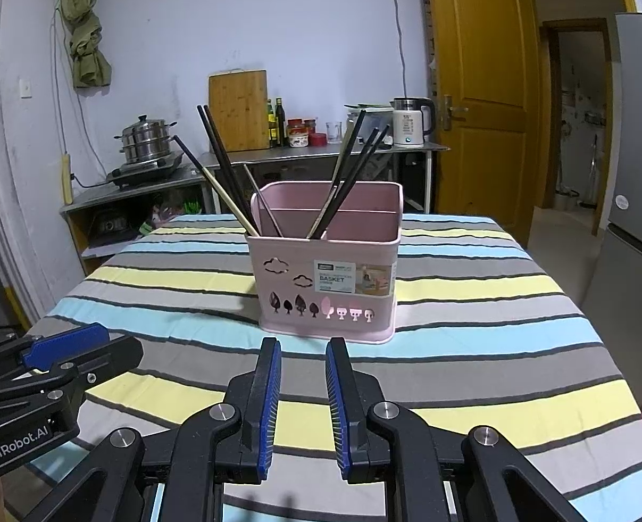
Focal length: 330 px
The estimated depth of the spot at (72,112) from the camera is 118.6 centimetres.
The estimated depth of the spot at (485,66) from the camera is 138.1 centimetres.
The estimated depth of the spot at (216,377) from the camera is 28.2 centimetres.
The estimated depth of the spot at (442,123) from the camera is 148.0 centimetres.
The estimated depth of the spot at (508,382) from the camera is 24.7 centimetres.
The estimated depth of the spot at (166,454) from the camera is 6.3 centimetres.
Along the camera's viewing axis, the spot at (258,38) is 143.9 centimetres out.
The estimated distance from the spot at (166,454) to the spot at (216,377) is 23.5 centimetres.
